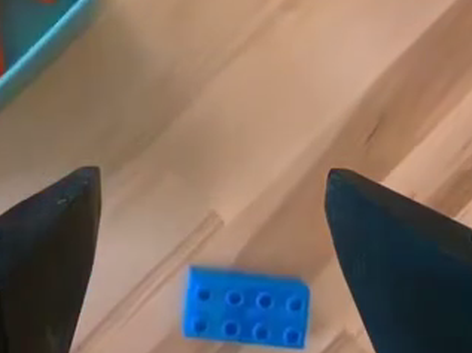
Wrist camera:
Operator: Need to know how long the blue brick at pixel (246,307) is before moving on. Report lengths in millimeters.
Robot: The longest measurement of the blue brick at pixel (246,307) is around 68 millimeters.
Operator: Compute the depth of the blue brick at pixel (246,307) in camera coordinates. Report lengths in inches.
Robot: From the viewpoint of this photo, the blue brick at pixel (246,307) is 10.3 inches away.
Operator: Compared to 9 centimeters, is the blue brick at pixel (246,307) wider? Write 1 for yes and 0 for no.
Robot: 0
